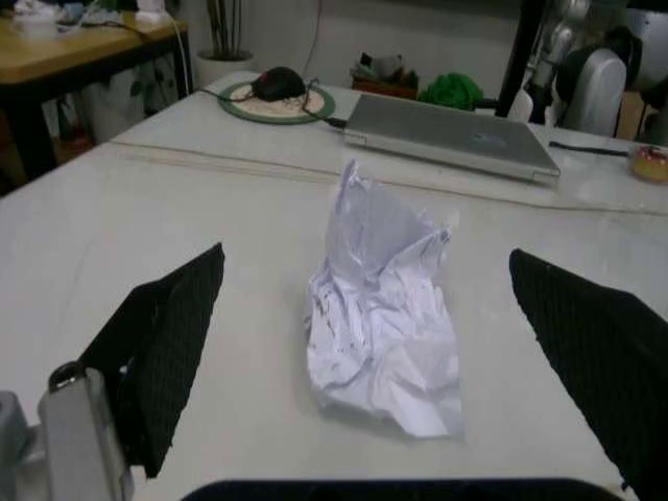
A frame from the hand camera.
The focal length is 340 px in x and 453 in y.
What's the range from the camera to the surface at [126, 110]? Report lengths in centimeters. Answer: The surface at [126, 110] sits about 214.4 cm away.
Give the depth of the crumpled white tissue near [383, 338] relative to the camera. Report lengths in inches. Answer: That's 9.4 in.
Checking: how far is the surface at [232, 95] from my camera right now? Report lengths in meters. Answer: Roughly 0.627 m from the viewpoint.
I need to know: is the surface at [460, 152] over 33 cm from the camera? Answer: yes
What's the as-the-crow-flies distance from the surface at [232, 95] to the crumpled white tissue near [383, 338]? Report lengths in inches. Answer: Somewhere around 20.4 in.
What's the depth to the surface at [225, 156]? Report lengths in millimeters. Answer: Close to 452 mm.
